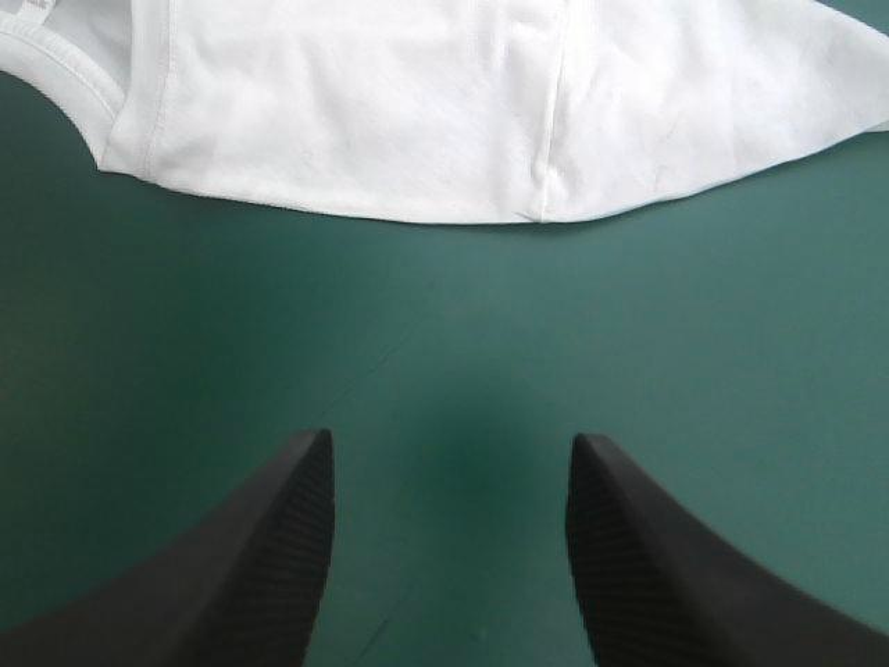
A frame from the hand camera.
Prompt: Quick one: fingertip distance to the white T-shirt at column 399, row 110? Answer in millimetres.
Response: 208 mm.

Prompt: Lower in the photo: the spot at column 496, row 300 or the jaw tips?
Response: The jaw tips.

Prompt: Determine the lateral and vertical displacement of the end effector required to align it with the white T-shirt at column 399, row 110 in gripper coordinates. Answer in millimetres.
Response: Left 21 mm; up 45 mm.

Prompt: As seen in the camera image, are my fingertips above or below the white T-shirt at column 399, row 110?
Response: Below.

